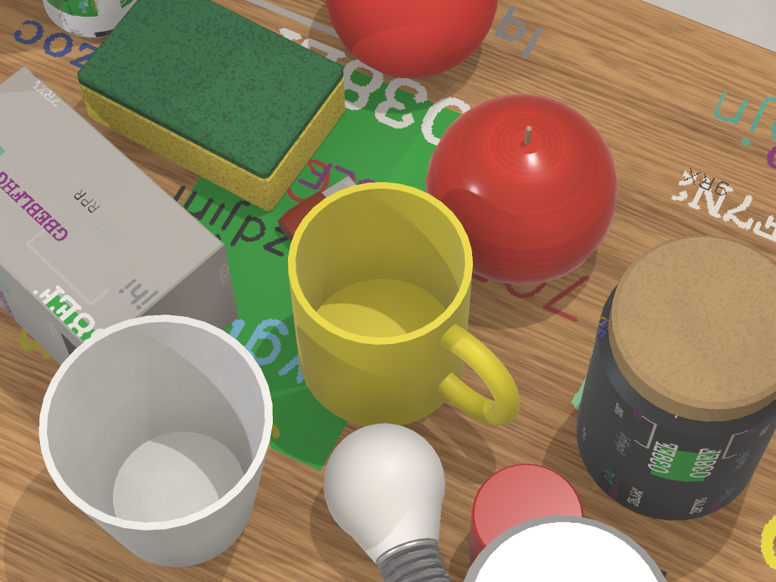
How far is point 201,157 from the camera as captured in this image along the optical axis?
761mm

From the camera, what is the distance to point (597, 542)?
58.3cm

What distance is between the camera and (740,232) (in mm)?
765

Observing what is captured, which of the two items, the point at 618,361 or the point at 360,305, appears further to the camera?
the point at 360,305

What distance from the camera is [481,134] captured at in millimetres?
704

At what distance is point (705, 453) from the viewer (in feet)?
2.08

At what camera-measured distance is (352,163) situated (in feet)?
2.57

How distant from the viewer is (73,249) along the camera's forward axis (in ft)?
2.25

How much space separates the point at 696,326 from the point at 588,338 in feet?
0.42

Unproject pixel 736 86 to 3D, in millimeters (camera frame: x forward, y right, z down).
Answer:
(801, 164, -96)

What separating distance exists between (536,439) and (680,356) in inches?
4.83

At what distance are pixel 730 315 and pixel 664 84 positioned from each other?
0.21 m

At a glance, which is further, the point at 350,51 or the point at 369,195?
the point at 350,51

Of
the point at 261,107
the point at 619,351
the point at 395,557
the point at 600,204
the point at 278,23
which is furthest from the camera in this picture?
the point at 278,23

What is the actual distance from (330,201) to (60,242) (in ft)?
0.36

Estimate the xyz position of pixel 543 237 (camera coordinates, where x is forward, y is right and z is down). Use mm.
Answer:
(698, 64, -22)

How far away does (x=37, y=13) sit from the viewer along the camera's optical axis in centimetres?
82.3
